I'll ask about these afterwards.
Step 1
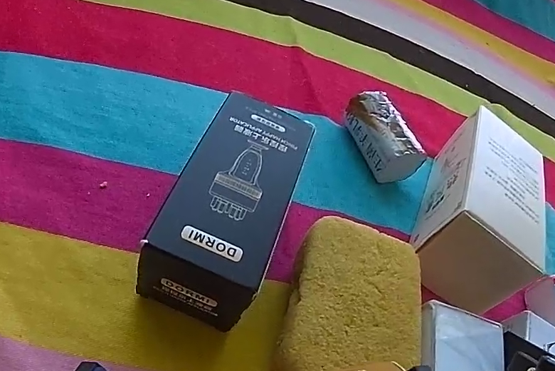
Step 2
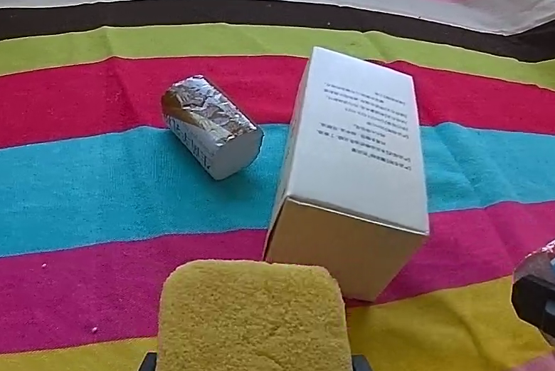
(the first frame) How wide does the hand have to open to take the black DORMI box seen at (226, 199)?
3.8 centimetres
